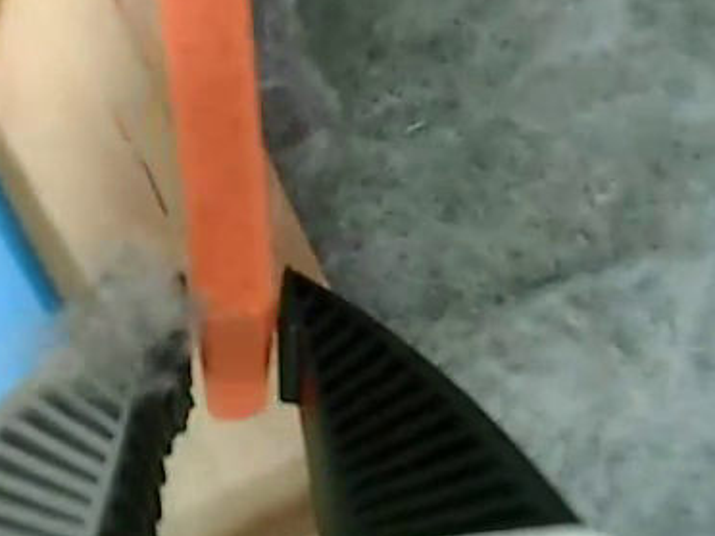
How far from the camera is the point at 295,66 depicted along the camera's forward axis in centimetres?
11.8

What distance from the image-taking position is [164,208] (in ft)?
0.39

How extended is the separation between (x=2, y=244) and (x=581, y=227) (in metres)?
0.08

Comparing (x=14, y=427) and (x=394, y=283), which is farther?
(x=394, y=283)

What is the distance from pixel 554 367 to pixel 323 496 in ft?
0.17

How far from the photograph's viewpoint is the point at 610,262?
0.435ft

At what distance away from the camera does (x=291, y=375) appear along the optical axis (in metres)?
0.11

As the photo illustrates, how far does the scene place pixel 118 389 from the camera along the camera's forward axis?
10.0 cm

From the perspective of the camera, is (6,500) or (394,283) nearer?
(6,500)

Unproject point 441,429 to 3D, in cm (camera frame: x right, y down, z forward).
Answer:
(0.9, 1.7, 9.7)

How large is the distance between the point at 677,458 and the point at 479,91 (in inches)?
2.47

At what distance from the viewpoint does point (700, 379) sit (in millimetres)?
137

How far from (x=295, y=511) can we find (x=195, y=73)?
0.07m

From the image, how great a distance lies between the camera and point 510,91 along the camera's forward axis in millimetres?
124

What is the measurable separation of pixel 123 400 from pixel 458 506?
0.125 ft

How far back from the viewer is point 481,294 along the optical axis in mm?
131

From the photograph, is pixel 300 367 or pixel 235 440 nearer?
pixel 300 367

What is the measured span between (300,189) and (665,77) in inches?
2.10

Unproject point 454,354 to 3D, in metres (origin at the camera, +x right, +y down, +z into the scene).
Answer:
(0.014, 0.012, 0.131)

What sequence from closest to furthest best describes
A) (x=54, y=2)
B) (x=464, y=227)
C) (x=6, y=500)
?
(x=6, y=500)
(x=54, y=2)
(x=464, y=227)

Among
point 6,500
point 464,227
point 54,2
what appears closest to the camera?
point 6,500

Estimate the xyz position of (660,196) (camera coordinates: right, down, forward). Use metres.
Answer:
(0.043, -0.010, 0.131)

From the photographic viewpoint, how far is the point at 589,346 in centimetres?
13.3
